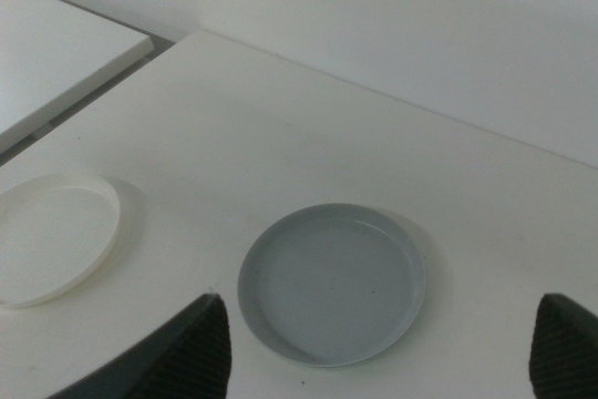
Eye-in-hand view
- Is a grey bowl in the frame?
- yes
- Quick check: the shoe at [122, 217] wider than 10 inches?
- I'd need a view that shows the shoe, and this one doesn't.
